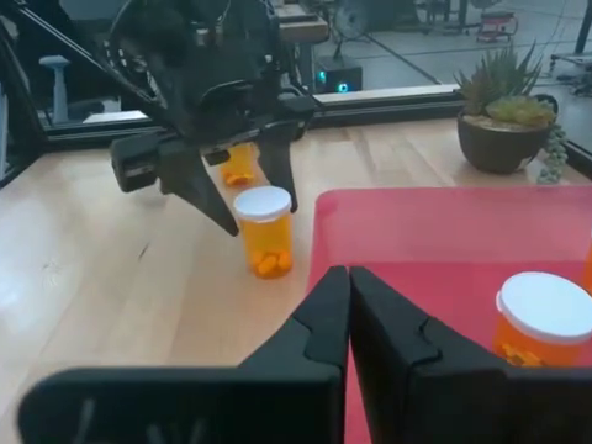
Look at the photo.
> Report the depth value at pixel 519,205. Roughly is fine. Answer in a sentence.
The range from the camera to pixel 519,205 is 30 centimeters.
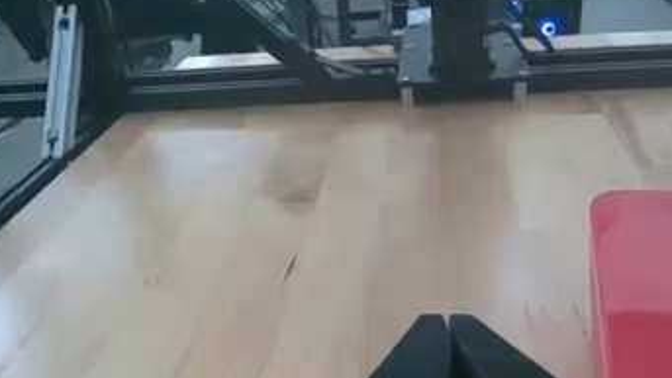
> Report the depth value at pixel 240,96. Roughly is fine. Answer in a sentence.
The range from the camera to pixel 240,96 is 64 centimeters.
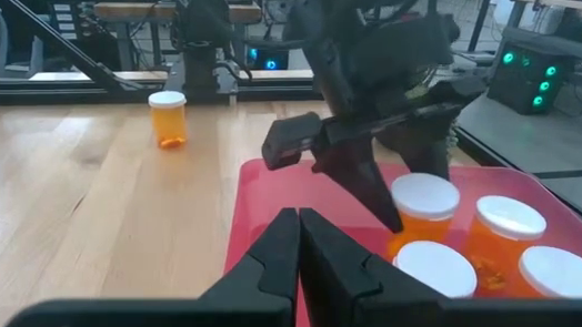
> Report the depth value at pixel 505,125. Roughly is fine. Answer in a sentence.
The range from the camera to pixel 505,125 is 292 centimeters.
